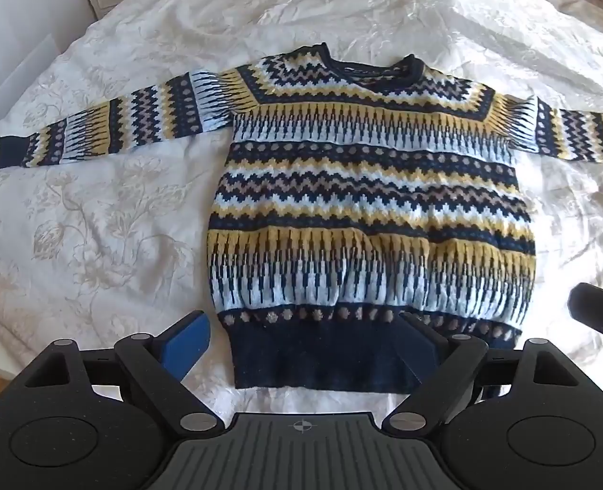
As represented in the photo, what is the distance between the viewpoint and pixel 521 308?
12.83 inches

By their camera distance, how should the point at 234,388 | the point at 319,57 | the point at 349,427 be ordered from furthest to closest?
the point at 319,57 > the point at 234,388 > the point at 349,427

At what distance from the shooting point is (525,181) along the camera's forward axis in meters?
0.407

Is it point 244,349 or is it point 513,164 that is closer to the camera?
point 244,349

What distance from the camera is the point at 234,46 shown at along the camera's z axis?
53.7 cm

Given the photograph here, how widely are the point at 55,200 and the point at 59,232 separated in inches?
2.16

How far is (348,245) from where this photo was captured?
35.2 cm

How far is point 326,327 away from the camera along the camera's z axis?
33.3 centimetres

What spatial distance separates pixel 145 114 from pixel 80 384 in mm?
489

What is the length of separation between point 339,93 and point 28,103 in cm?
56.2

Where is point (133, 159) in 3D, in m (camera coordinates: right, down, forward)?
(-0.231, -0.116, 0.437)

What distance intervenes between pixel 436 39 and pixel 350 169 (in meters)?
0.391

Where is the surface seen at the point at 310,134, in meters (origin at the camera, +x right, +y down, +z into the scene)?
(0.012, -0.143, 0.444)

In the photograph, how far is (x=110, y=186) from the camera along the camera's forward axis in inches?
16.13

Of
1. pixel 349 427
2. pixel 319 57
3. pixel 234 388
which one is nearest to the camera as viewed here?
pixel 349 427

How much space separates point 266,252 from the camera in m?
0.351

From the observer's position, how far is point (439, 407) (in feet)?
0.216

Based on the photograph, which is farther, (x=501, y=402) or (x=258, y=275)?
(x=258, y=275)

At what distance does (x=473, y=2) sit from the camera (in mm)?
684

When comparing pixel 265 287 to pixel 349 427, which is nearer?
pixel 349 427

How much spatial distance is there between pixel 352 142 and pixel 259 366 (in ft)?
0.953

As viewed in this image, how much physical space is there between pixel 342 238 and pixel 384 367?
136 mm

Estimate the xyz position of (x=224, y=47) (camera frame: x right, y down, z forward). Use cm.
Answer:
(-13.6, -34.5, 54.1)
